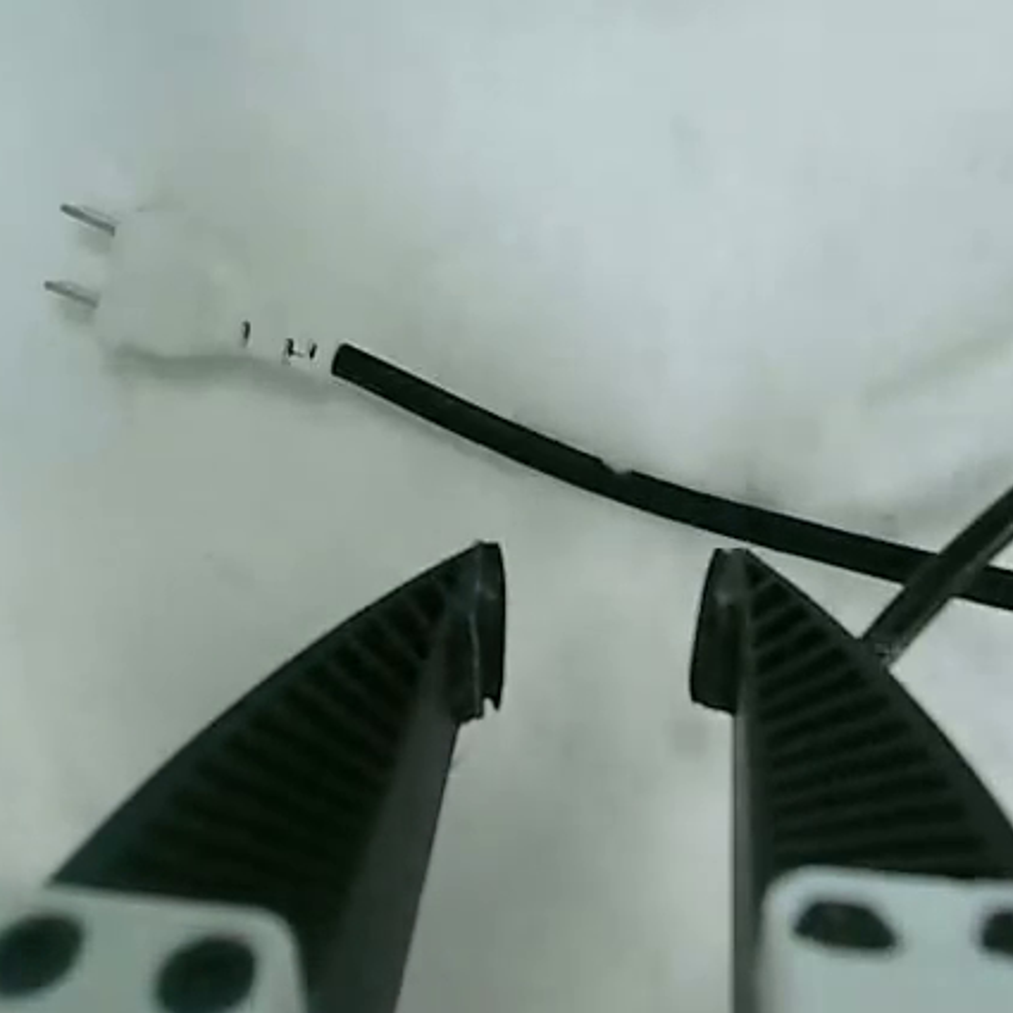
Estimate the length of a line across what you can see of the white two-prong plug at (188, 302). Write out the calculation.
True size ~ 2.4 cm
Edge pixels: (185, 355), (195, 222)
Size in the image = sqrt((195 - 185)**2 + (355 - 222)**2) = 133 px
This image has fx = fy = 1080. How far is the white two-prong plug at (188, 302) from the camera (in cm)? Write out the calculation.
Depth = focal length * true size / size in the image = 1080 * 2.4 / 133 = 19.5 cm
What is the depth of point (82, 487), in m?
0.21
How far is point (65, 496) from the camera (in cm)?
21.1
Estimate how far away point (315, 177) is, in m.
0.18
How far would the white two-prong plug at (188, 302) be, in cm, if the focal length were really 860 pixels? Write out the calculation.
Depth = focal length * true size / size in the image = 860 * 2.4 / 133 = 15.5 cm
